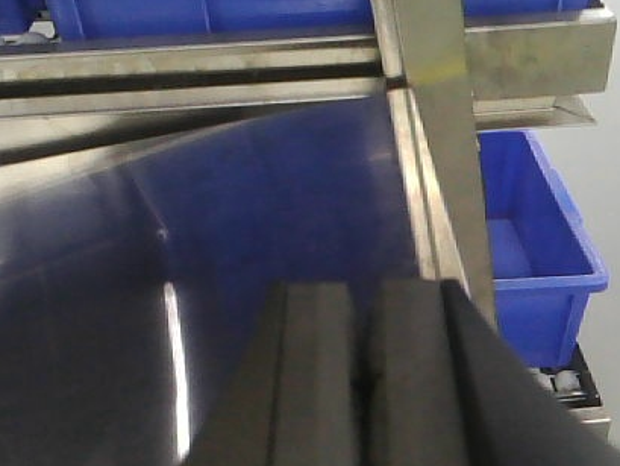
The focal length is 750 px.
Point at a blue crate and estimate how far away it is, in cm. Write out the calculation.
Position in the image: (535, 234)
Edge pixels: (535, 138), (560, 366)
Size in pixels = sqrt((560 - 535)**2 + (366 - 138)**2) = 229 px
True size ~ 35.8 cm
Depth = focal length * true size / size in pixels = 750 * 35.8 / 229 = 117.2 cm
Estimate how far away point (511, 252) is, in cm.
126.3
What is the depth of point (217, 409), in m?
0.088
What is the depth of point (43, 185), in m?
0.498
